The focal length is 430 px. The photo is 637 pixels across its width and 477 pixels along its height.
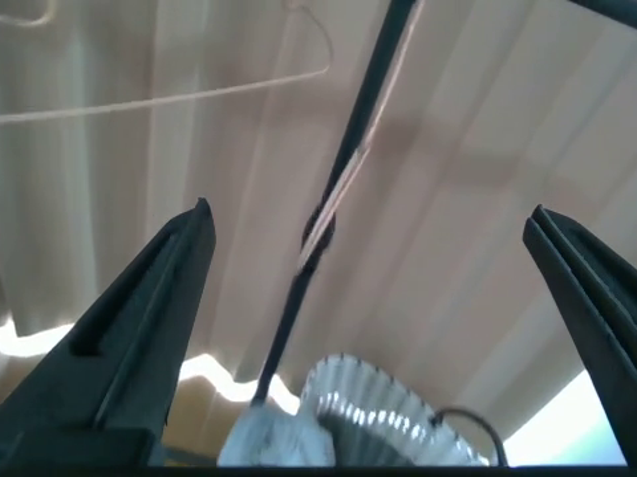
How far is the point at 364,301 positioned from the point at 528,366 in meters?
0.462

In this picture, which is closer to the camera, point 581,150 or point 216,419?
point 581,150

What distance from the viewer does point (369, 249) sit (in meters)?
0.944

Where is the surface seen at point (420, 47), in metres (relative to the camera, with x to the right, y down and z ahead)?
(0.162, -0.304, 0.679)

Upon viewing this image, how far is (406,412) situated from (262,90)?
63.5 cm

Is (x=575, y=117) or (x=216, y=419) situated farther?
(x=216, y=419)

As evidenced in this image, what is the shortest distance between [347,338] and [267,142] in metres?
0.593

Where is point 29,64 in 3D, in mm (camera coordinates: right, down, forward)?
(-445, -270, 686)

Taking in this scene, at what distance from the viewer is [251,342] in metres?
1.145

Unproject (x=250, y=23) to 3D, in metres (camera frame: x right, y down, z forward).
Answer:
(-0.102, -0.323, 0.654)

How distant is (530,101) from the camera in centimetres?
73.3

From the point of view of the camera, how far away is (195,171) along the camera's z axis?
0.815m

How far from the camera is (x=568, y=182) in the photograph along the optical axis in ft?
2.742

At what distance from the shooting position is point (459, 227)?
0.905 metres

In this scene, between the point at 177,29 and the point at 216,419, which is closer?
the point at 177,29

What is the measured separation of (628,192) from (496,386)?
633 millimetres

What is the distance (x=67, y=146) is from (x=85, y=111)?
0.091 metres

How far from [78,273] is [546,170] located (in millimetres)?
998

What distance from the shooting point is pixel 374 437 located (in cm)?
86.0

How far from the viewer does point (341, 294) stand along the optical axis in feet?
3.391

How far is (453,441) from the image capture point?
741 mm
